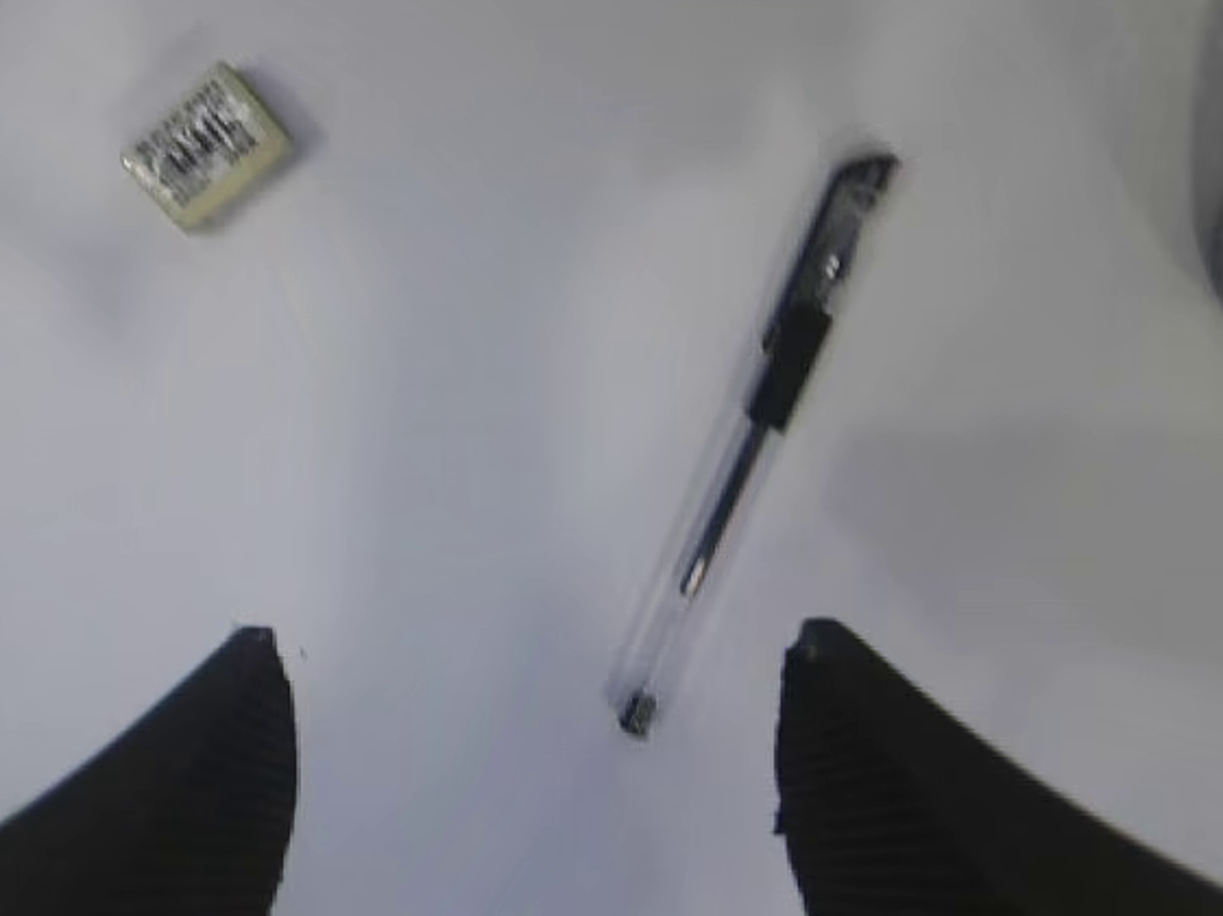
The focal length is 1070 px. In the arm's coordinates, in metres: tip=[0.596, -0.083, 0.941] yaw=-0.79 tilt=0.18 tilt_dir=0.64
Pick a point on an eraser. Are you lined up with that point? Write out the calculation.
Eraser: pixel (210, 145)
Spot straight below the gripper: (506, 389)
Gap right in the image ~ -0.066 m
Gap up in the image ~ 0.058 m
Image right, in the arm's axes = (cos(yaw), sin(yaw)) = (cos(-0.79), sin(-0.79)) = (0.704, -0.710)
Image up, in the arm's axes = (-sin(yaw), cos(yaw)) = (0.710, 0.704)
Move = gap right * image right + gap up * image up = -0.066 * (0.704, -0.710) + 0.058 * (0.710, 0.704) = (-0.005, 0.088) m
Goal = tip + move = (0.596, -0.083) + (-0.005, 0.088) = (0.591, 0.005) m
Distance to move = sqrt((-0.005)**2 + 0.088**2) = 0.088 m
Lined up (within 0.02 m)? 0.088 >= 0.02, so no
